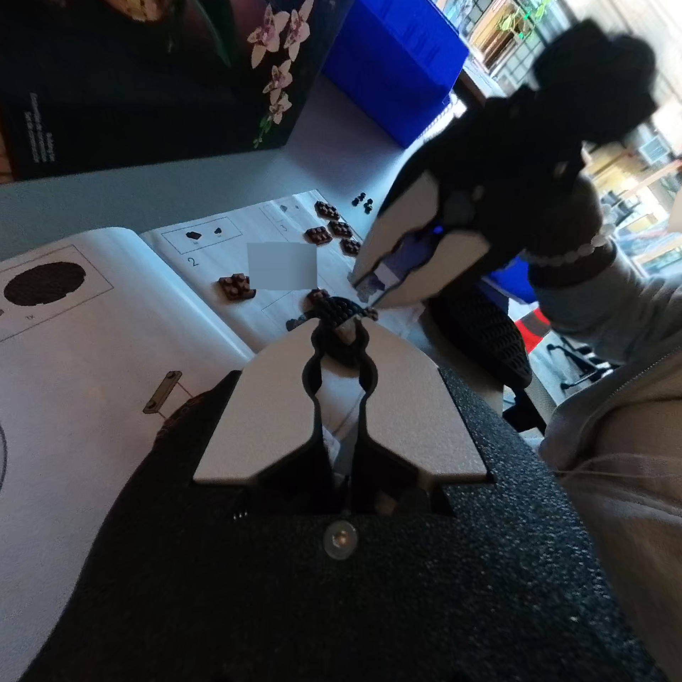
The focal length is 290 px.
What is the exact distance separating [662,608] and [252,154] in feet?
1.464

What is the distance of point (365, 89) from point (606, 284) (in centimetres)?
49.7

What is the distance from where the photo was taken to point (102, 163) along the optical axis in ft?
0.564

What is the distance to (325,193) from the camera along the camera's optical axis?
31.8 centimetres

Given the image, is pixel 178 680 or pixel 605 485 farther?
pixel 605 485

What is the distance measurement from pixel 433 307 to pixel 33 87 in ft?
1.070

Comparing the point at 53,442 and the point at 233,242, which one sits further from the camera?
the point at 233,242

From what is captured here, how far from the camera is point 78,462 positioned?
11.2 cm

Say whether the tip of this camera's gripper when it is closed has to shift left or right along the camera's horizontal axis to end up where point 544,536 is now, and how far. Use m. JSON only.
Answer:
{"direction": "right", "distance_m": 0.037}

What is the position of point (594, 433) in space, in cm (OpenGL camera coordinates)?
(24.1, -8.8, -27.2)

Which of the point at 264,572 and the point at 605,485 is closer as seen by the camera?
the point at 264,572

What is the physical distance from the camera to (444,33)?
43.5 cm

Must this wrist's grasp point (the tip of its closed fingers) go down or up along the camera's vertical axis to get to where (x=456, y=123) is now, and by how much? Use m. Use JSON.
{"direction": "up", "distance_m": 0.122}

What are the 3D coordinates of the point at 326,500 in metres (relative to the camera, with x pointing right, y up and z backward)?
(-0.008, -0.090, -0.162)

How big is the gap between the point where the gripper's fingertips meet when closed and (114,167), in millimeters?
178

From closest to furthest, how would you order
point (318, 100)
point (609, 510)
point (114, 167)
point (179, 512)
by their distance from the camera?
point (179, 512), point (114, 167), point (609, 510), point (318, 100)

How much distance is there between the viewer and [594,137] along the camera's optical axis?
0.101 m

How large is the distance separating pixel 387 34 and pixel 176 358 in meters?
0.593

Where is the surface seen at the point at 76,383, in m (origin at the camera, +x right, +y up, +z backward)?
(-0.112, -0.018, -0.122)

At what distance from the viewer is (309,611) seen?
0.042 metres

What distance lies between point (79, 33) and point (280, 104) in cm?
16.1

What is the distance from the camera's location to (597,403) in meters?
0.300

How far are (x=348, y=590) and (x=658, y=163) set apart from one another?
23.170ft

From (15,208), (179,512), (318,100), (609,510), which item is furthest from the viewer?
(318,100)

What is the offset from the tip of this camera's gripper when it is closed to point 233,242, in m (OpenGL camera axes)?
(-0.079, 0.063, -0.065)

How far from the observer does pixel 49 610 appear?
0.093m

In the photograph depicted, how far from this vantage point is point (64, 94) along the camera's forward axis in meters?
0.133
